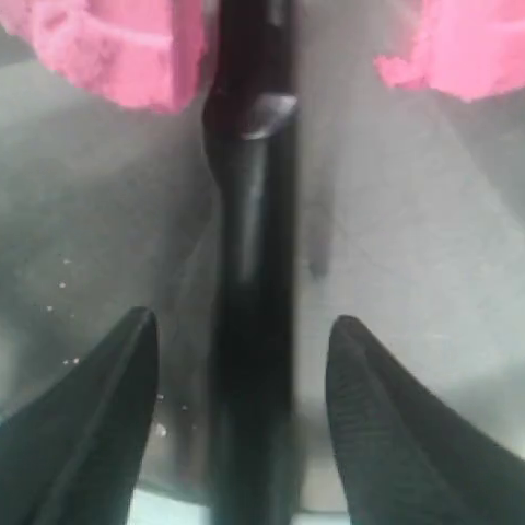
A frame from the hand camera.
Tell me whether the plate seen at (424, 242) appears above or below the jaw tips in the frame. The plate seen at (424, 242) appears above the jaw tips in the frame.
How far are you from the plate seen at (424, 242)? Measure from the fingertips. The fingertips are 2 in from the plate seen at (424, 242).
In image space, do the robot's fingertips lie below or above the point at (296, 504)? The robot's fingertips appear above the point at (296, 504) in the photo.
